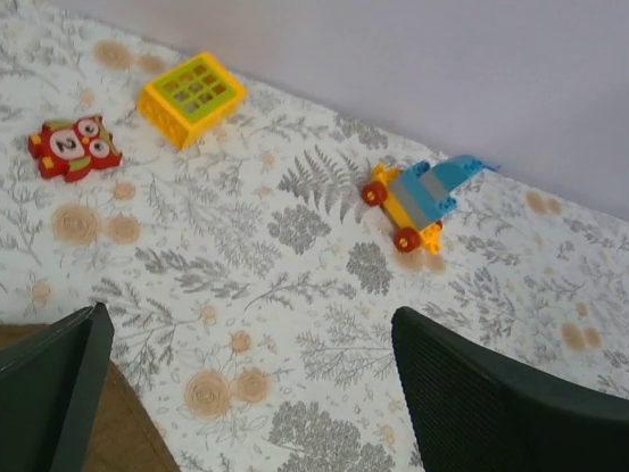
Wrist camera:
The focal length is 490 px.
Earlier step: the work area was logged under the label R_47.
### Compute the depth of the yellow block at pixel (192, 97) in camera coordinates.
18.8 inches

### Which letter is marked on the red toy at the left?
N

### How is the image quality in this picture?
The picture is a little soft and low in detail, but the main objects are easy to make out.

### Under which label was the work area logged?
R_47

### Camera-to-spot at pixel (67, 113) range?
17.1 inches

### The blue cart at pixel (419, 200) — depth?
21.5 inches

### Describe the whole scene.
Three colourful toys are spread out on a pale surface printed with leaves and flowers, next to a plain light wall. Two dark gripper fingers reach in from the lower part of the view, and a brown piece of something shows in the bottom left corner.

